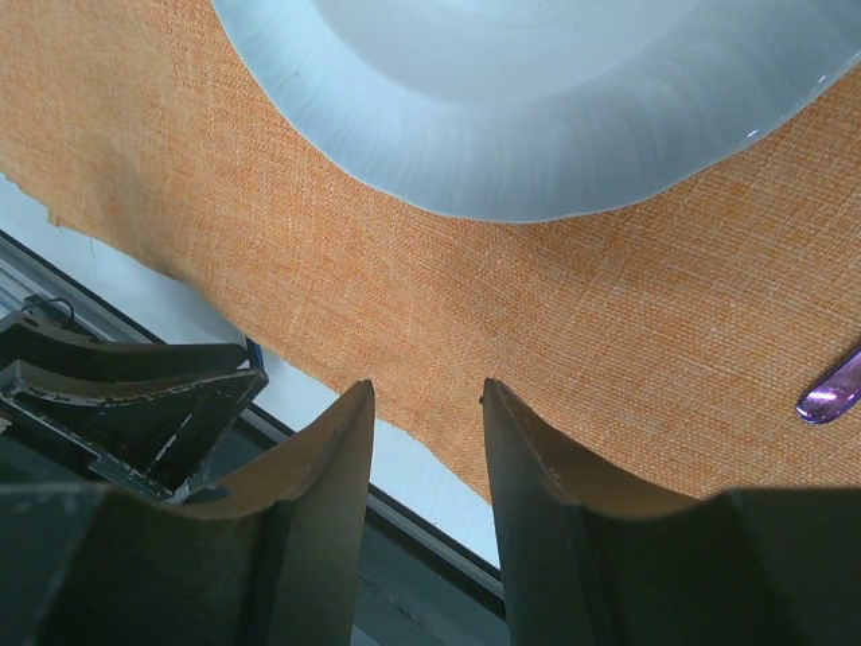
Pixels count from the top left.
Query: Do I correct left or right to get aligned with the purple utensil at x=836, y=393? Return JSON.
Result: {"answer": "right"}
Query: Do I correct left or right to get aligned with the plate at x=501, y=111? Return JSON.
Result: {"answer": "right"}
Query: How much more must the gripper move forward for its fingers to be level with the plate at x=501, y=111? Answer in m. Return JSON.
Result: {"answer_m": 0.063}
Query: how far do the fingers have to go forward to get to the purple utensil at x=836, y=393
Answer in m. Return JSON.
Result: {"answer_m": 0.006}
